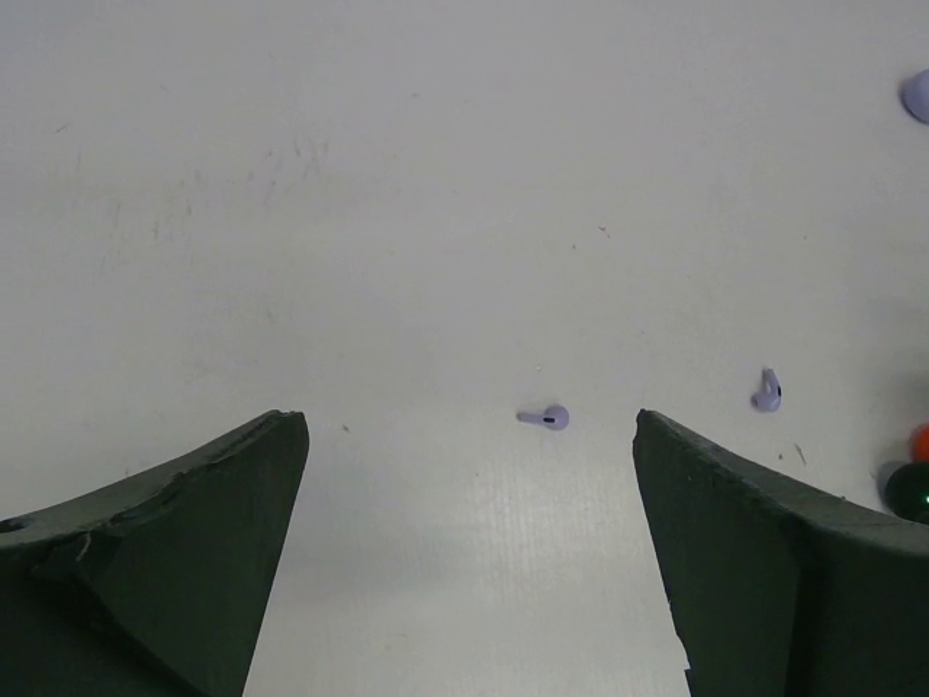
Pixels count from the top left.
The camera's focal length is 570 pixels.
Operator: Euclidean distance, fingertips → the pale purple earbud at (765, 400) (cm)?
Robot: 33.3 centimetres.
